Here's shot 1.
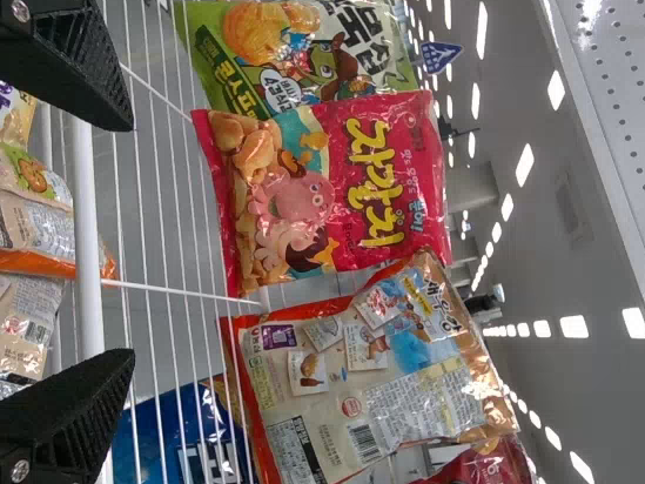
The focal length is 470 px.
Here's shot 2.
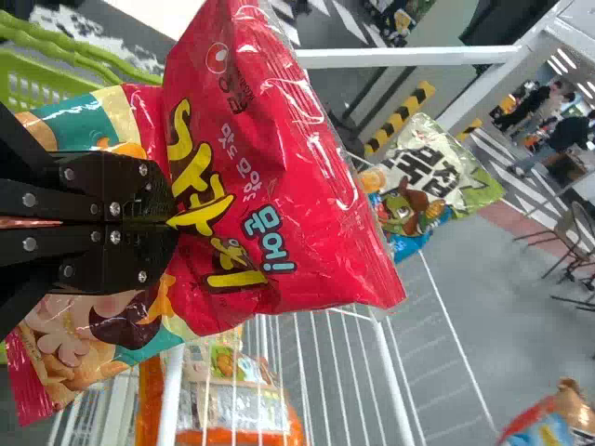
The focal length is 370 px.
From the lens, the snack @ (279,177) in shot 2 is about 113 mm away.
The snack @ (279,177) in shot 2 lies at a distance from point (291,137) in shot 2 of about 15 mm.
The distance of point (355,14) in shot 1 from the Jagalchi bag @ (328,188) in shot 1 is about 197 mm.
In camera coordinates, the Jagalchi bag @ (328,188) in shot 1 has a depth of 422 mm.
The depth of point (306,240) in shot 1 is 417 mm.
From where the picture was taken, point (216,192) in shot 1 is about 421 mm away.
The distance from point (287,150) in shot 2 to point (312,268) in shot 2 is 39 mm.
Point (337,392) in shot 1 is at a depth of 374 mm.
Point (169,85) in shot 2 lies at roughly 149 mm from the camera.
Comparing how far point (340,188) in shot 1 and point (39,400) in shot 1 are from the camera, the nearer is point (39,400) in shot 1.
